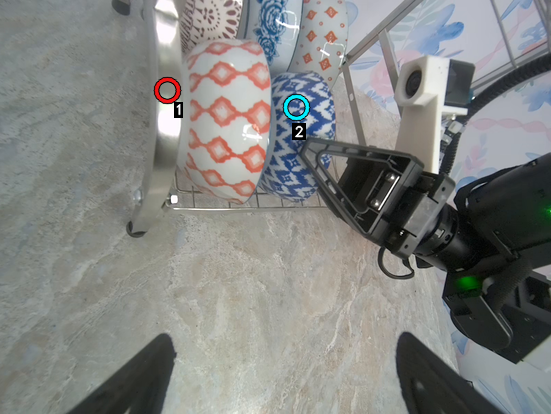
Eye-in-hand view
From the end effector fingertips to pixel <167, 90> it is 11.5 cm.
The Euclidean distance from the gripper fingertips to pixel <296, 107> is 14.8 cm.
